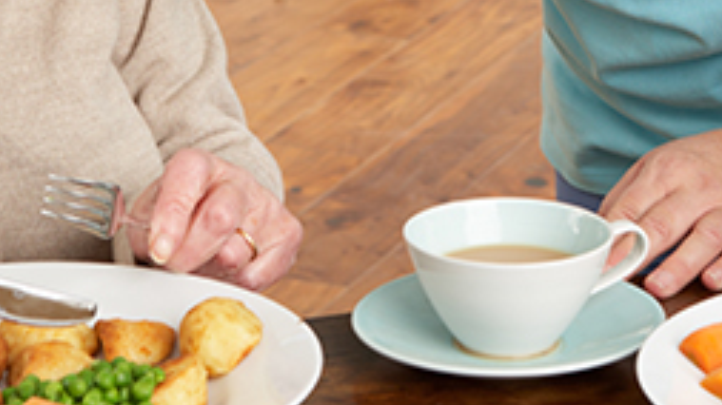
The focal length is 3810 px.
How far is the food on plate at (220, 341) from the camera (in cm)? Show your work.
Opposite edges: (240, 300), (188, 355)
True size ≈ 3.5 cm
Size in pixels = sqrt((240 - 188)^2 + (355 - 300)^2) = 76 px
Depth = focal length * true size / size in pixels = 3810 * 3.5 / 76 = 175.5 cm
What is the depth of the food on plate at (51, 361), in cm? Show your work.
Opposite edges: (9, 369), (93, 359)
True size ≈ 3.9 cm
Size in pixels = sqrt((93 - 9)^2 + (369 - 359)^2) = 85 px
Depth = focal length * true size / size in pixels = 3810 * 3.9 / 85 = 174.8 cm
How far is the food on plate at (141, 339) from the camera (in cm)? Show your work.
Opposite edges: (97, 333), (175, 343)
True size ≈ 3.7 cm
Size in pixels = sqrt((175 - 97)^2 + (343 - 333)^2) = 79 px
Depth = focal length * true size / size in pixels = 3810 * 3.7 / 79 = 178.4 cm
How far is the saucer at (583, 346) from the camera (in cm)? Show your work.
Opposite edges: (350, 315), (656, 329)
True size ≈ 14.4 cm
Size in pixels = sqrt((656 - 350)^2 + (329 - 315)^2) = 306 px
Depth = focal length * true size / size in pixels = 3810 * 14.4 / 306 = 179.3 cm
